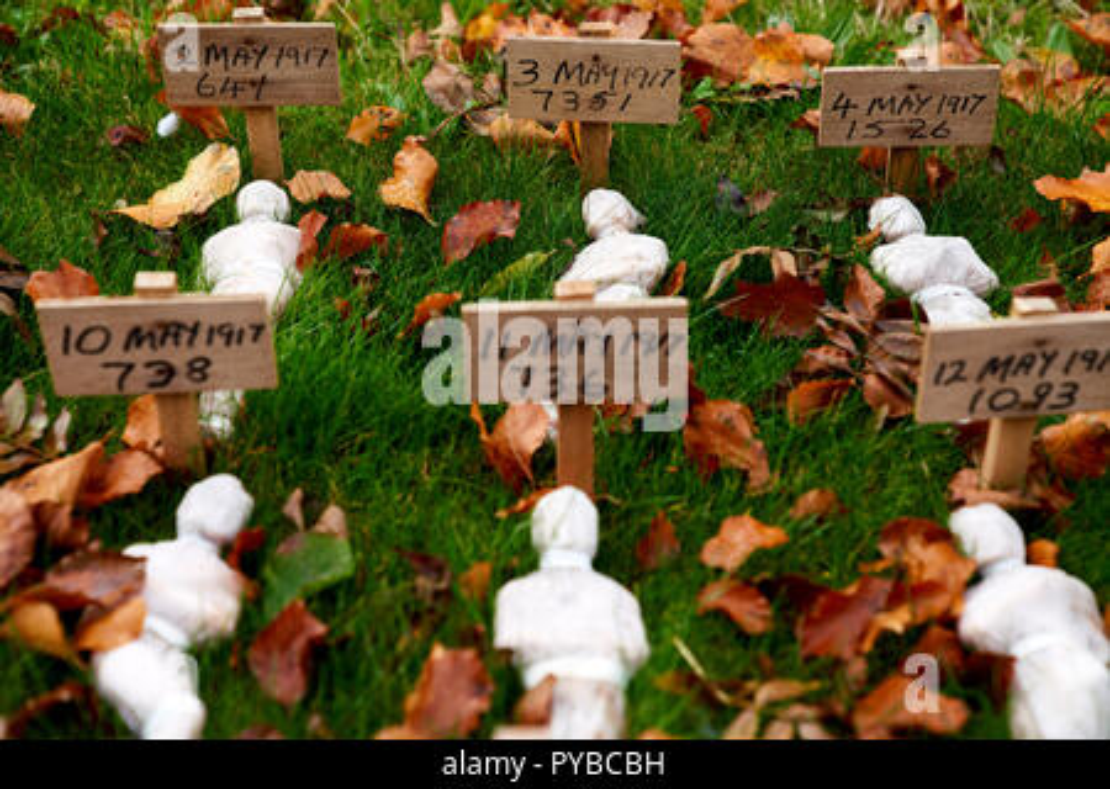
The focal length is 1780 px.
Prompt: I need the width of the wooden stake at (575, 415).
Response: about 0.018m

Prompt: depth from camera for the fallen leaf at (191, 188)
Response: about 1.410m

